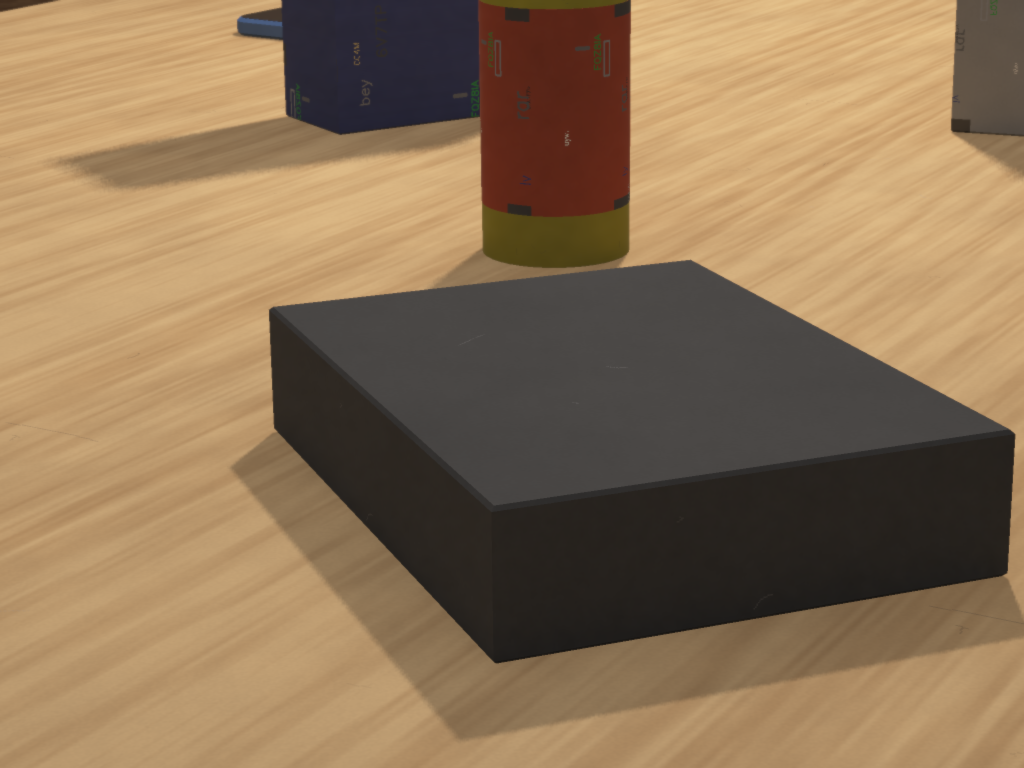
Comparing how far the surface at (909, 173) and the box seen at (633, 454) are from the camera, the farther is the surface at (909, 173).
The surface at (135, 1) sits 46.5 inches from the camera.
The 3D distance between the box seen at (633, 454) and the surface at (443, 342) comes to 3.2 inches.
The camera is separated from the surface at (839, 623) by 16.9 inches.
